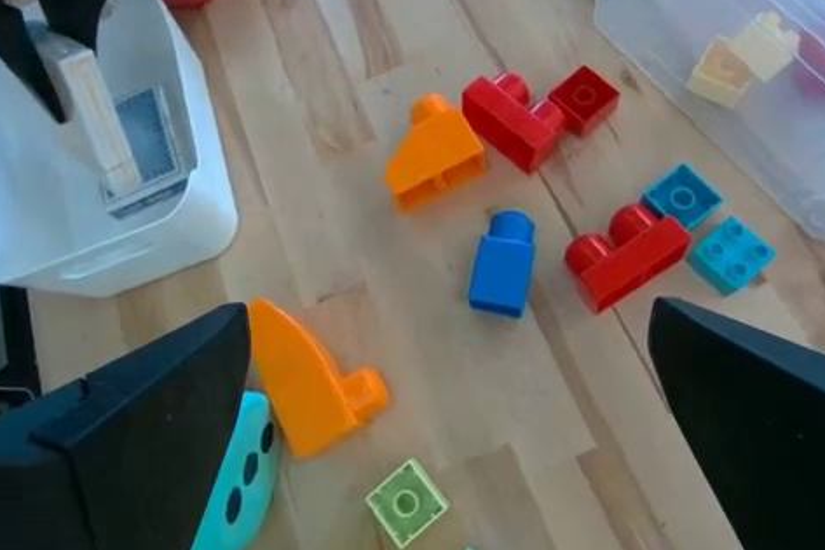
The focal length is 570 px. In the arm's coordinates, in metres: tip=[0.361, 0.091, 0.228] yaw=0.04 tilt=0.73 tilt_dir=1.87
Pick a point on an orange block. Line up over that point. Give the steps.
Orange block: at (438, 161)
Where the gripper would land: (520, 406)
Offset right in the picture: about -0.039 m
Offset up in the picture: about 0.143 m
Picture right, in the arm's axes = (cos(yaw), sin(yaw)) = (cos(0.04), sin(0.04)) = (0.999, 0.040)
Picture up, in the arm's axes = (-sin(yaw), cos(yaw)) = (-0.040, 0.999)
Move = offset right * picture right + offset up * picture up = -0.039 * (0.999, 0.040) + 0.143 * (-0.040, 0.999) = (-0.045, 0.141) m
Target = tip + move = (0.361, 0.091) + (-0.045, 0.141) = (0.316, 0.232) m
Length of the move = sqrt((-0.045)^2 + 0.141^2) = 0.148 m
Lined up already (within 0.02 m)? 0.148 >= 0.02, so no
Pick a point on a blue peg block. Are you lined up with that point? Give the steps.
Blue peg block: at (682, 196)
Where the gripper would land: (520, 406)
Offset right in the picture: about 0.103 m
Offset up in the picture: about 0.118 m
Picture right, in the arm's axes = (cos(yaw), sin(yaw)) = (cos(0.04), sin(0.04)) = (0.999, 0.040)
Picture up, in the arm's axes = (-sin(yaw), cos(yaw)) = (-0.040, 0.999)
Move = offset right * picture right + offset up * picture up = 0.103 * (0.999, 0.040) + 0.118 * (-0.040, 0.999) = (0.098, 0.122) m
Target = tip + move = (0.361, 0.091) + (0.098, 0.122) = (0.459, 0.213) m
Length of the move = sqrt(0.098^2 + 0.122^2) = 0.156 m
Lined up (within 0.02 m)? 0.156 >= 0.02, so no
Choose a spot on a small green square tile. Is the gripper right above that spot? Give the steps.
Small green square tile: at (407, 501)
Where the gripper would land: (520, 406)
Offset right in the picture: about -0.061 m
Offset up in the picture: about -0.051 m
Picture right, in the arm's axes = (cos(yaw), sin(yaw)) = (cos(0.04), sin(0.04)) = (0.999, 0.040)
Picture up, in the arm's axes = (-sin(yaw), cos(yaw)) = (-0.040, 0.999)
Move = offset right * picture right + offset up * picture up = -0.061 * (0.999, 0.040) + (-0.051) * (-0.040, 0.999) = (-0.059, -0.053) m
Target = tip + move = (0.361, 0.091) + (-0.059, -0.053) = (0.302, 0.038) m
Length of the move = sqrt((-0.059)^2 + (-0.053)^2) = 0.079 m
Lined up (within 0.02 m)? 0.079 >= 0.02, so no
